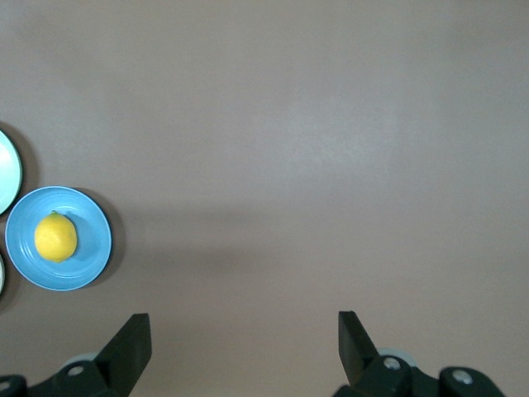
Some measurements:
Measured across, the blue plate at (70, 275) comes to 196 mm.
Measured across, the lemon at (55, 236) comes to 78 mm.
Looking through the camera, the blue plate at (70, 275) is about 615 mm away.
